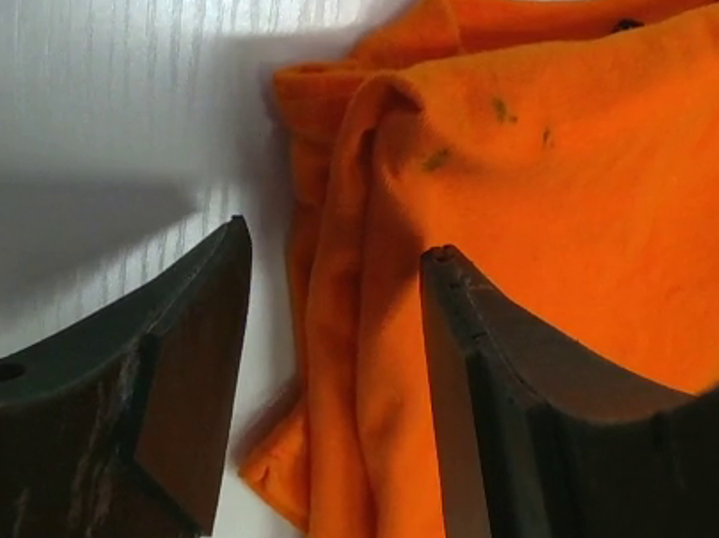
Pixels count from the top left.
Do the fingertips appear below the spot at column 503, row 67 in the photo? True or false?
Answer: True.
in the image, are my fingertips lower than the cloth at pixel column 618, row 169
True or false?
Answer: True.
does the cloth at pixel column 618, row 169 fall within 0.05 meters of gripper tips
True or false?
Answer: False.
